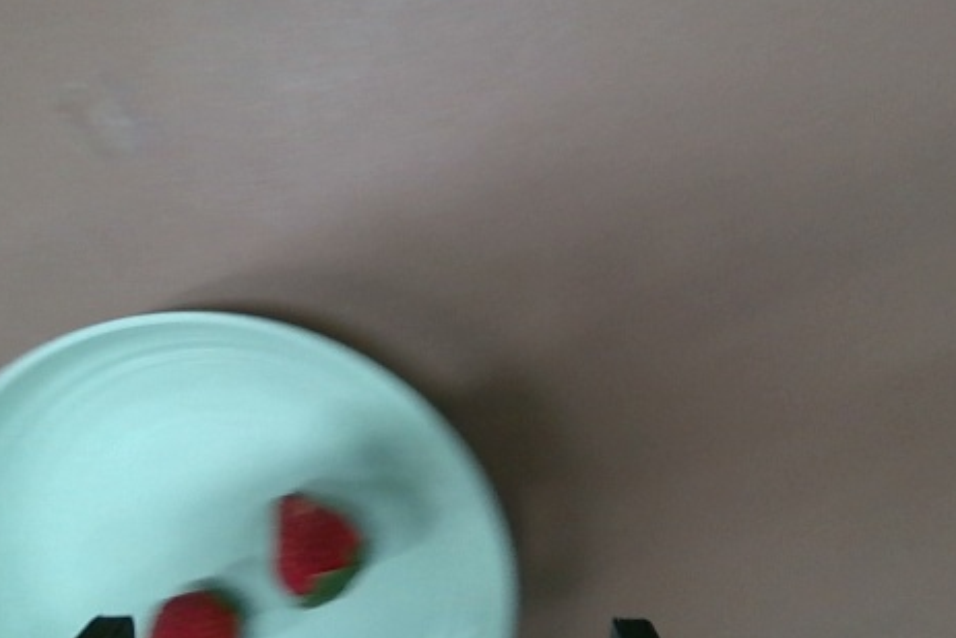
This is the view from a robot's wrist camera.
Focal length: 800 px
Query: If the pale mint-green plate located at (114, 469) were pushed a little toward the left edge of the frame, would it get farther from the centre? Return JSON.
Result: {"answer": "yes"}
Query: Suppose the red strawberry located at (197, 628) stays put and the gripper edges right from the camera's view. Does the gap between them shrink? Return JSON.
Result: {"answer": "no"}
